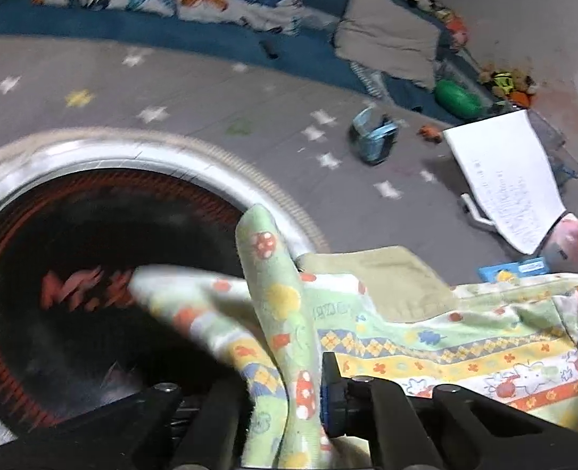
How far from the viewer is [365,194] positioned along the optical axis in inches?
15.10

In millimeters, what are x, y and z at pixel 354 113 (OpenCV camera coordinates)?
(85, -162, 501)

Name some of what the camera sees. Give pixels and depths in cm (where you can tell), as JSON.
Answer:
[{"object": "patterned green garment", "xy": [437, 333]}, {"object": "grey star-print desk", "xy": [178, 88], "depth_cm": 38.3}]

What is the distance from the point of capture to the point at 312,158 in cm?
38.7

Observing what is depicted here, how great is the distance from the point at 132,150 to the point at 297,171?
149 mm

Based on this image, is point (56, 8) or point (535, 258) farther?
point (56, 8)

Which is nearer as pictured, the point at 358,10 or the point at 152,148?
the point at 152,148

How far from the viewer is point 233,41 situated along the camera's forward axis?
137.3 centimetres

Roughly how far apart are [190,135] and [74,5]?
1.332m

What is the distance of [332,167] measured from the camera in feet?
1.282

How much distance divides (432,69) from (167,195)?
201.6 centimetres

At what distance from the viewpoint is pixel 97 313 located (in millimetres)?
195

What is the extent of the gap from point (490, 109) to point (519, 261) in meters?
1.556

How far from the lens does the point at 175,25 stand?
4.303 ft

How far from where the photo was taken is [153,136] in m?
0.315

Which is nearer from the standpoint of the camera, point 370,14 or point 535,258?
point 535,258

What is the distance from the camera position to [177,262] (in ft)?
0.790

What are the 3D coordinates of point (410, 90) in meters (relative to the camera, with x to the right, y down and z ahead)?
(0.576, -0.709, 1.775)
